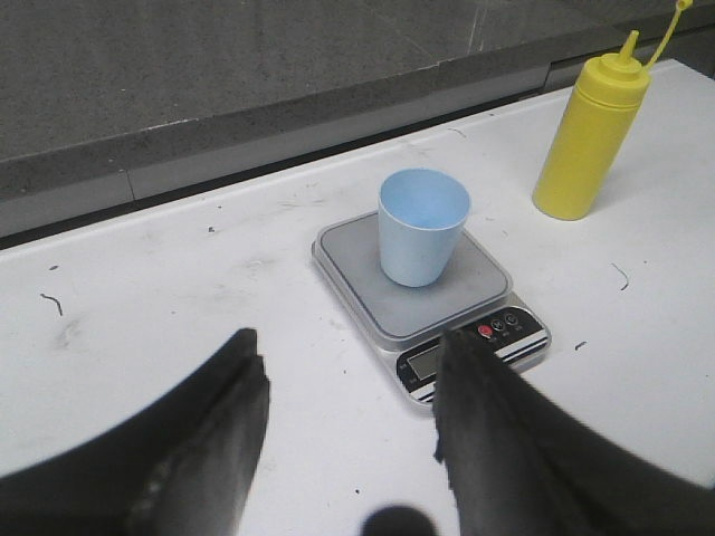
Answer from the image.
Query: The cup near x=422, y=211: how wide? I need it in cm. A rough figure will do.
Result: Something like 7 cm.
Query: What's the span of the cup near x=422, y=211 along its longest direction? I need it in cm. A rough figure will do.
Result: Roughly 10 cm at its longest.
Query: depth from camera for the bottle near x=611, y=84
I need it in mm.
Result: I'd estimate 500 mm.
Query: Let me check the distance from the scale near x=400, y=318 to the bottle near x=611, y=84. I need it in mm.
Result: I get 288 mm.
